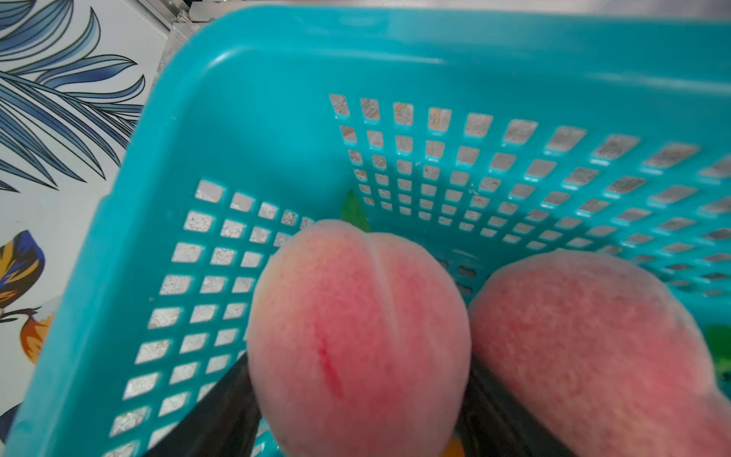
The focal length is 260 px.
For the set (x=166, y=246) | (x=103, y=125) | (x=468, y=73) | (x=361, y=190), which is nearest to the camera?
(x=468, y=73)

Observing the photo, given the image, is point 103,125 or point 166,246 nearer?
point 166,246

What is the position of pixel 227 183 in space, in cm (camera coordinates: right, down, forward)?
(-5.0, -1.2, 9.6)

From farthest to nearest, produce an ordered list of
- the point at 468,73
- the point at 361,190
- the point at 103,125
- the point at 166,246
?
the point at 103,125, the point at 361,190, the point at 166,246, the point at 468,73

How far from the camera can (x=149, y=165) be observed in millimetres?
75

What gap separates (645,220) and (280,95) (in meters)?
0.131

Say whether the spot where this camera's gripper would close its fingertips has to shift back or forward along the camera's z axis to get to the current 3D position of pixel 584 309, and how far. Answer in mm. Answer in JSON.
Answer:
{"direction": "back", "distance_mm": 20}

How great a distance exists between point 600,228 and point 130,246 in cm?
16.0

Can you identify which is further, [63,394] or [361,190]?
[361,190]

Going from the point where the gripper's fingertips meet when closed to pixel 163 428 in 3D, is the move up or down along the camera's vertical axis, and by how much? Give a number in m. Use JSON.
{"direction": "down", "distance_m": 0.028}

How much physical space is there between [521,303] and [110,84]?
0.376 metres

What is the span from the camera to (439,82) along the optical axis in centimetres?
6.8

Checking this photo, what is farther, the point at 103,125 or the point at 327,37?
the point at 103,125

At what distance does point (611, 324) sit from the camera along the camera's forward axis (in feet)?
0.231

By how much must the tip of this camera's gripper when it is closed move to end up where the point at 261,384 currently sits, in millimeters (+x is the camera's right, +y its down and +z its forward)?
(-26, -9, -28)

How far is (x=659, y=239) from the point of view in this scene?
0.091 meters

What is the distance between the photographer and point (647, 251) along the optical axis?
98 mm

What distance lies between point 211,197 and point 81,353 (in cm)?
5.4

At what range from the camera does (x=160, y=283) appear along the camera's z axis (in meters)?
0.085

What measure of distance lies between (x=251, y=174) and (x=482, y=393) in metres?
0.108

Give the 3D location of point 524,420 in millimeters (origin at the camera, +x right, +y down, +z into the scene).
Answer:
(43, 50, 67)

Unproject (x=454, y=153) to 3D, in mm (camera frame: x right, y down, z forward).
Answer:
(33, -20, 87)

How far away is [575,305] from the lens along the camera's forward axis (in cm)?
7.7

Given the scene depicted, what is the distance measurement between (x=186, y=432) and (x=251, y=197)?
73 millimetres

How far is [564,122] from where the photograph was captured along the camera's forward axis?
0.215 ft

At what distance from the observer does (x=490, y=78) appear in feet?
0.205

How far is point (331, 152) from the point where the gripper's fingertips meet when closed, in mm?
78
